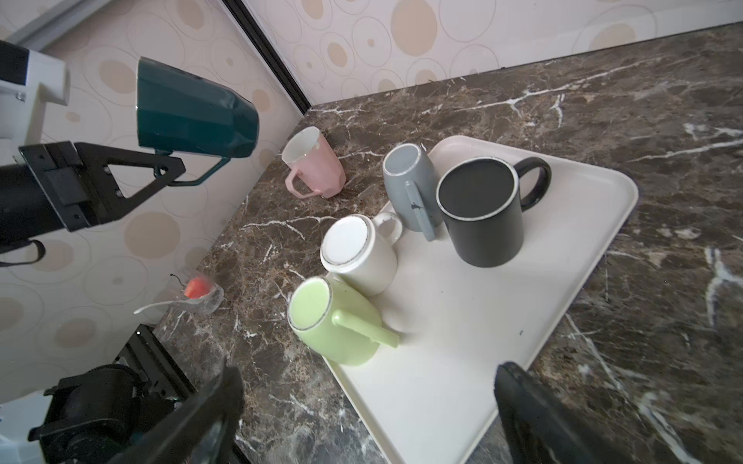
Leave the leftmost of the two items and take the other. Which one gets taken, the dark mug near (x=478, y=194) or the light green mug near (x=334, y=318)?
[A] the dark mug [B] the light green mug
A
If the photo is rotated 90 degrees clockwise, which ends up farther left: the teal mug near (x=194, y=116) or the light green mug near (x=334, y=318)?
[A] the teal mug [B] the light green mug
B
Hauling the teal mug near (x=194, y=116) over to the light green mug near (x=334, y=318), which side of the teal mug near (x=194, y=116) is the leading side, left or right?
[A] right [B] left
A
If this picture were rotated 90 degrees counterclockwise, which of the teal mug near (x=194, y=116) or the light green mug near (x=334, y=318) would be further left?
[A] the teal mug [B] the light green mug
A
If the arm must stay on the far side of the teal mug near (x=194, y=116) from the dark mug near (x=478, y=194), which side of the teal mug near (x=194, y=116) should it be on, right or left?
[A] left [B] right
A
